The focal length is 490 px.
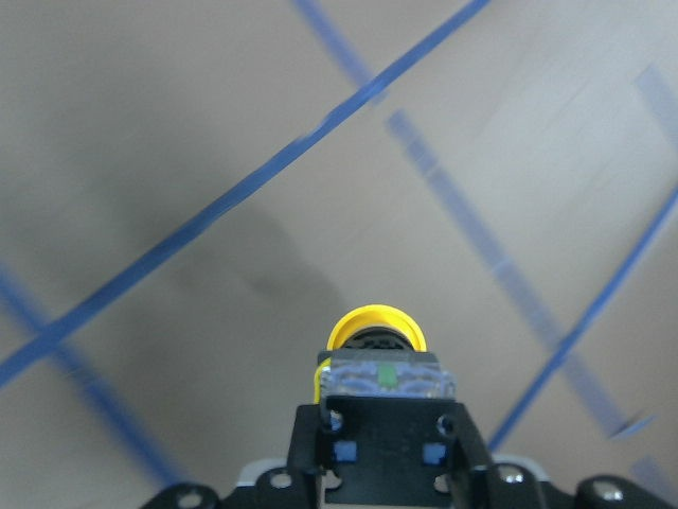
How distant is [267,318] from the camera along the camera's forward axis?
0.914 feet

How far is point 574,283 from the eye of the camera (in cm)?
34.0

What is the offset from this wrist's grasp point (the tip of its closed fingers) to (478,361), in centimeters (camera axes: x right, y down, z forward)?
(7.4, 0.9, 15.3)

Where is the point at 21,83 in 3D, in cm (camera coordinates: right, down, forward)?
(-16.8, -9.1, 25.6)

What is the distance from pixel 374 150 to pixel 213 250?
0.384ft

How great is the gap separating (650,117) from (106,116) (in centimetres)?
38.3

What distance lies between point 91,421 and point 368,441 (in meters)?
0.182

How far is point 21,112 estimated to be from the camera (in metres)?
0.255

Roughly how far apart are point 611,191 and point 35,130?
371mm

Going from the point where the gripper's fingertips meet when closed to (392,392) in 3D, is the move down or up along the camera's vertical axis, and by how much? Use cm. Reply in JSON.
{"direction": "up", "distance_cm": 2.2}

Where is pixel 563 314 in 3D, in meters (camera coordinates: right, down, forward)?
(0.151, 0.040, 0.335)

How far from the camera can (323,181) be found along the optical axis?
297mm

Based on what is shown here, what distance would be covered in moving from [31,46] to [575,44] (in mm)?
356

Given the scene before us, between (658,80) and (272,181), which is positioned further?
(658,80)

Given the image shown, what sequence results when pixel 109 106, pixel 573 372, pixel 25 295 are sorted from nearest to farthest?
pixel 25 295, pixel 109 106, pixel 573 372

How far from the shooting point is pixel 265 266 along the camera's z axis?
0.281 m

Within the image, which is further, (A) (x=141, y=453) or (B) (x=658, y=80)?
(B) (x=658, y=80)

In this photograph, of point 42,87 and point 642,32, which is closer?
point 42,87

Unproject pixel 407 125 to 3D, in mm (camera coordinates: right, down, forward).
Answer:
(42, -84, 317)

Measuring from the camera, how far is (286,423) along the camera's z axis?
275 mm

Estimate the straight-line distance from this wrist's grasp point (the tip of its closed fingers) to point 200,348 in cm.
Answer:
13.9

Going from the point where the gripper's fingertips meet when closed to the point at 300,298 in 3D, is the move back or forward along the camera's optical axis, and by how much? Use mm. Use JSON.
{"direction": "forward", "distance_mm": 125}

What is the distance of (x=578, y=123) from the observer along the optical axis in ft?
1.167

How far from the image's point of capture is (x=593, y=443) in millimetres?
331

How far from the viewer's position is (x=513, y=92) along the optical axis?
1.125ft

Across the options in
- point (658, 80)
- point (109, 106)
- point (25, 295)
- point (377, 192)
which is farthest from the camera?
point (658, 80)

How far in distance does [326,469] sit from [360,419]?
0.017 meters
